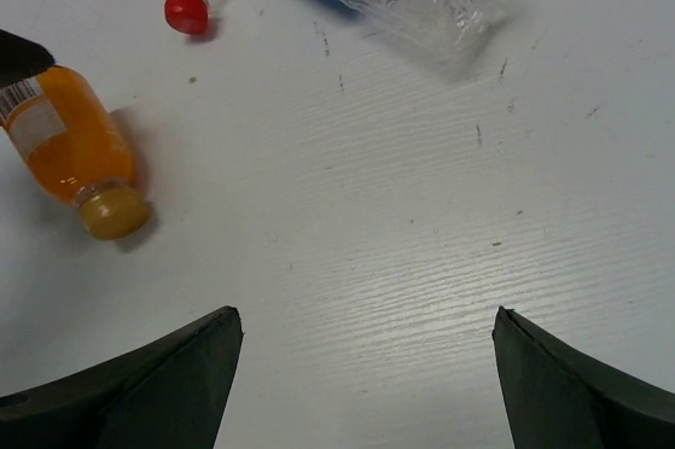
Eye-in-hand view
<question>Hey, is the red cap within 200 mm of your fingertips right now? Reply YES or NO.</question>
<answer>NO</answer>
<question>Tell the distance of the fingers tips to the stubby orange bottle. Measure in millimeters. A rough figure will do. Leave out the unit.</question>
<answer>282</answer>
